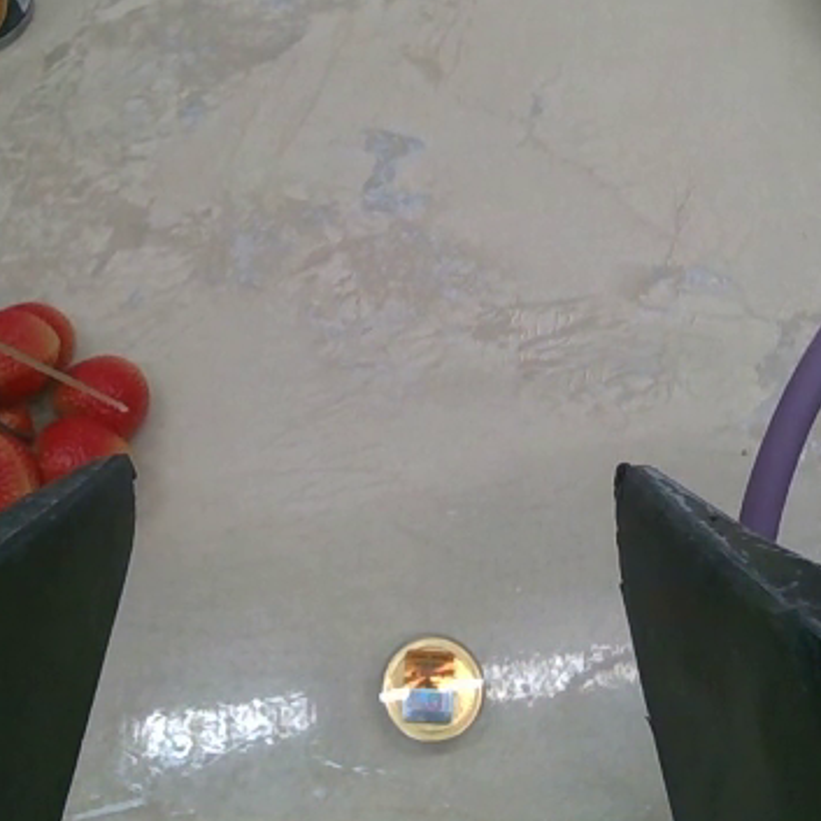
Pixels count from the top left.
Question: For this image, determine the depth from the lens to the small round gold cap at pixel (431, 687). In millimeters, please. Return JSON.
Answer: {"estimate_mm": 331}

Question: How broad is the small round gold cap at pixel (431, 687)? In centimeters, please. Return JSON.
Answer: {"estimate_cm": 3.6}

